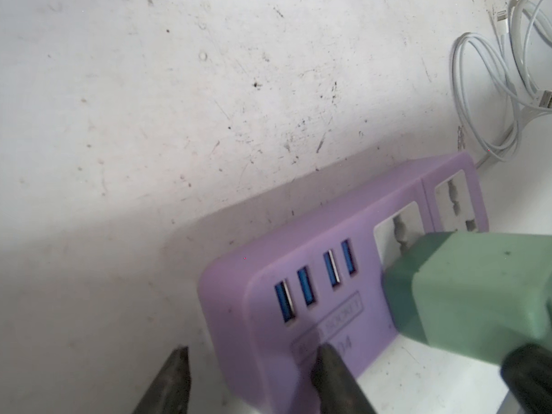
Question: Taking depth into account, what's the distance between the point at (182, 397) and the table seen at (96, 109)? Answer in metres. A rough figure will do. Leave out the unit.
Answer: 0.09

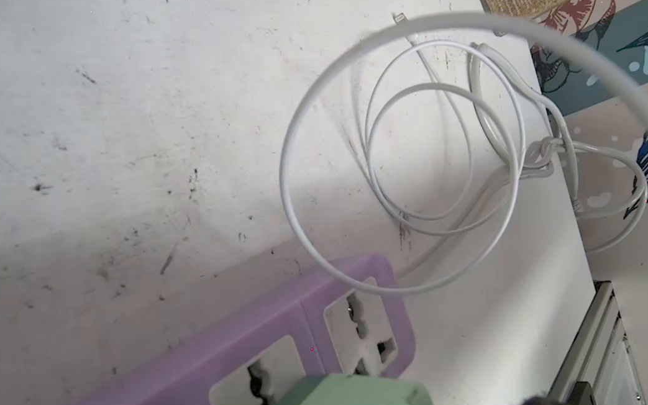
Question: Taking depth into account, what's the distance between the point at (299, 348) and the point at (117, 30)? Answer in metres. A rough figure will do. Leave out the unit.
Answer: 0.12

